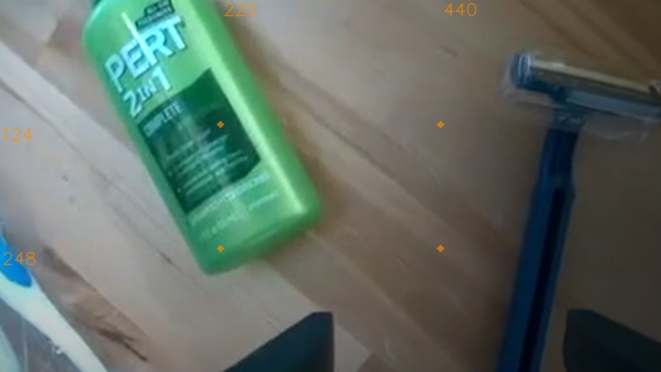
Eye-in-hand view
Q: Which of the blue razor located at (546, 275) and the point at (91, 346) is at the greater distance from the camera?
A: The point at (91, 346)
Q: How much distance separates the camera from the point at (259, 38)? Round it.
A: About 17 cm
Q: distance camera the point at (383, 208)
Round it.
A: About 16 cm
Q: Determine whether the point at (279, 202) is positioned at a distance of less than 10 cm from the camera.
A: No
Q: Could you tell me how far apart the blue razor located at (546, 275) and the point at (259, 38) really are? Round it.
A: About 10 cm
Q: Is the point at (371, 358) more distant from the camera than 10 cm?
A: Yes
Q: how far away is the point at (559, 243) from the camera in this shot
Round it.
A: About 14 cm
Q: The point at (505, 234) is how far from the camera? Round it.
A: About 15 cm
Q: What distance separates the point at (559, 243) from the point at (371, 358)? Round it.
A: About 6 cm
